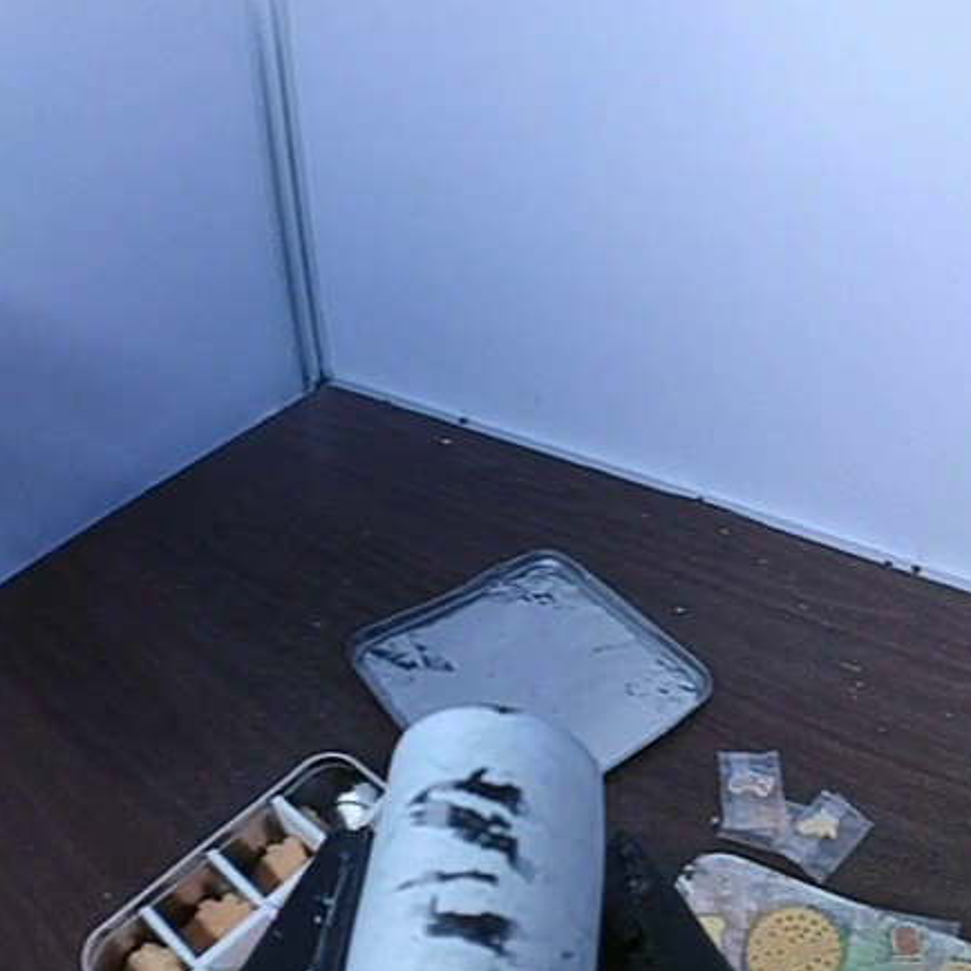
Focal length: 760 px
1. From the wrist camera view, how far is the white cylinder at (479, 900) from the fingertips?
3.6 centimetres
2. Which direction, up or down in its own view, must the hand go to point right at the golden cookie at (793, 943)?
down
3. Sideways move to line up with the golden cookie at (793, 943), please.
right: 15.4 centimetres
